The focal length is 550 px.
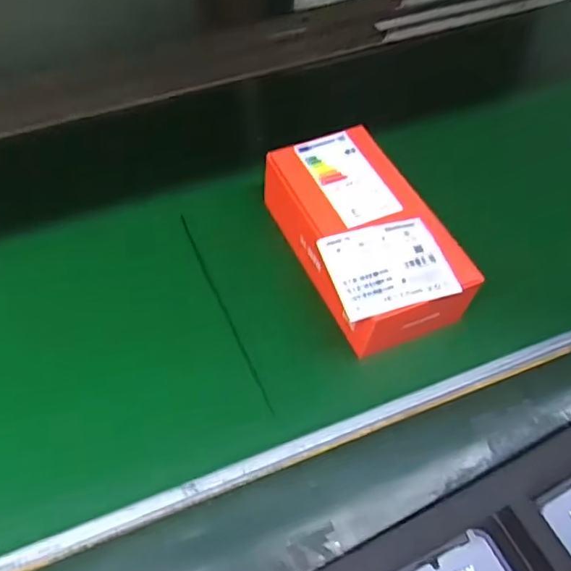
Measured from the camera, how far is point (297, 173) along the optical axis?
0.46 meters

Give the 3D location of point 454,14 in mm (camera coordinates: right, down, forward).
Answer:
(214, -346, 752)

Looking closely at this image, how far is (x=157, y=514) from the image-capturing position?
0.34 meters

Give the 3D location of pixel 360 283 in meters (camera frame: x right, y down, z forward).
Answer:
(0.053, -0.001, 0.402)

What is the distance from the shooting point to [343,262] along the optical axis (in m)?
0.41

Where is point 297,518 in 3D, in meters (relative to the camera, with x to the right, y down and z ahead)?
(0.008, 0.152, 0.348)

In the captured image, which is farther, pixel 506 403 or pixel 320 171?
pixel 320 171

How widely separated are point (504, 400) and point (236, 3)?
115.9cm

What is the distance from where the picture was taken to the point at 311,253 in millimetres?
446

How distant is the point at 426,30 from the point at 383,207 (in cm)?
37.4

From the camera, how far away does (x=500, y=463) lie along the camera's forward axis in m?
0.38

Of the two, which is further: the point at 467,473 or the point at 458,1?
the point at 458,1

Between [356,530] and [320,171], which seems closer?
[356,530]

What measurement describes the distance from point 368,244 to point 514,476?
19.0 cm

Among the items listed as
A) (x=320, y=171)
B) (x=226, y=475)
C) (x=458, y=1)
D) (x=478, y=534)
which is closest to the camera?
(x=478, y=534)

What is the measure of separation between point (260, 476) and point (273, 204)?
0.24 metres

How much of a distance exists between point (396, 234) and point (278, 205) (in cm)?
11.4

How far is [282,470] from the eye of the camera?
36.8 cm

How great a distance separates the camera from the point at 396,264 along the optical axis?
1.347 feet

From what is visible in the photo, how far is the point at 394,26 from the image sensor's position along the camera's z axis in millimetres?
727

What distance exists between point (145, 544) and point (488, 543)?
209 mm

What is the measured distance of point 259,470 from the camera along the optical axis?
366mm

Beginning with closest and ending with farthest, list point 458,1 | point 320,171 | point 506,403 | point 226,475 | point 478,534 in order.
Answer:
point 478,534, point 226,475, point 506,403, point 320,171, point 458,1
